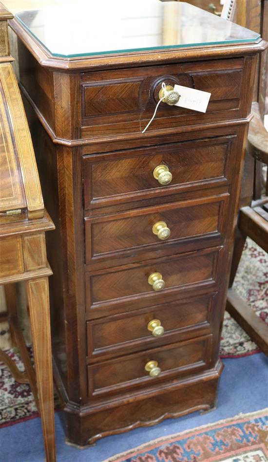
[request] I'm curious how long the top drawer is.
[reply] approx. 1 foot
[request] Planning a pinch grasp: is the paper price tag narrower than the 0.2 feet finger gap? Yes or no?
[reply] yes
[request] Camera distance of the paper price tag?
[reply] approx. 5 feet
[request] Camera-to-top drawer range?
[reply] approx. 5 feet
